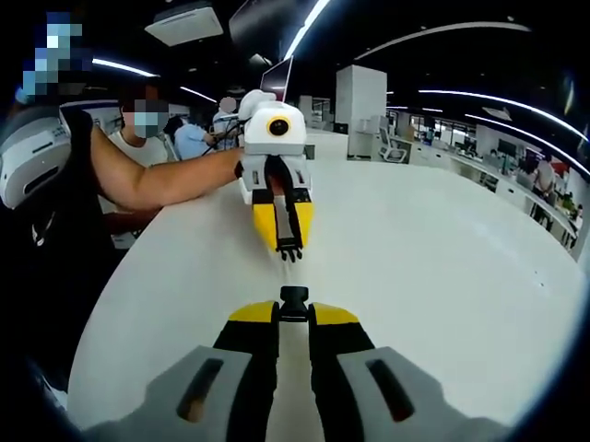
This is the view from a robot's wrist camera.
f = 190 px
Q: what depth is pixel (158, 252) at
Roughly is fine. Don't use digits.
A: twenty centimetres
Q: Looking at this photo, is pixel (327, 109) or pixel (214, 201) farther from where the picture was taken?
A: pixel (327, 109)
Q: What's the camera depth reading for pixel (302, 182)? Roughly is fine. Don't use digits.
A: twenty-two centimetres
Q: Depth order question: does pixel (367, 74) come after pixel (346, 212) going away from the camera? Reply YES or NO.
A: YES
Q: From the camera, how far is pixel (405, 154)? Roughly is fine. Don't use digits.
A: two hundred seventy-one centimetres
Q: Could you tell me how far apart pixel (367, 74) and pixel (158, 252) really are? Roughly is fine. Don't use digits.
A: five hundred twenty-five centimetres
Q: Find the distance between pixel (405, 154) and pixel (302, 182). Roughly is fine. Don't use digits.
A: three hundred twenty-six centimetres
